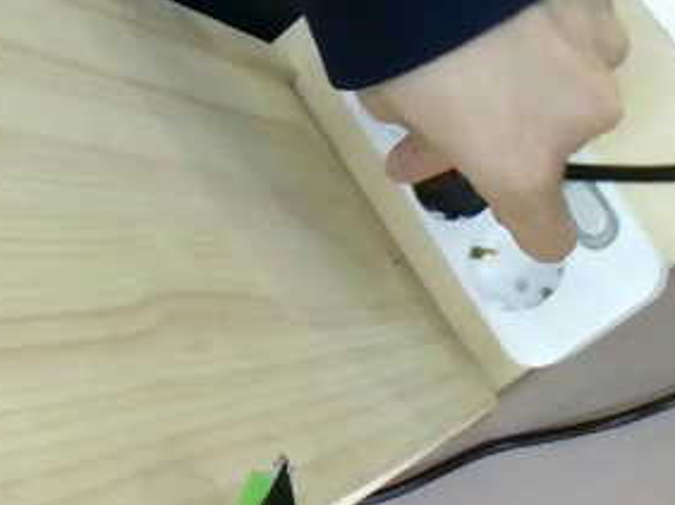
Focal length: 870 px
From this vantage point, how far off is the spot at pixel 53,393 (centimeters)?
16.7 cm
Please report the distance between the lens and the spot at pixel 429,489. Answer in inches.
17.0 in
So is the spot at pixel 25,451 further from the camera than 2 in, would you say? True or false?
true
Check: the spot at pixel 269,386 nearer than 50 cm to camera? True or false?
true
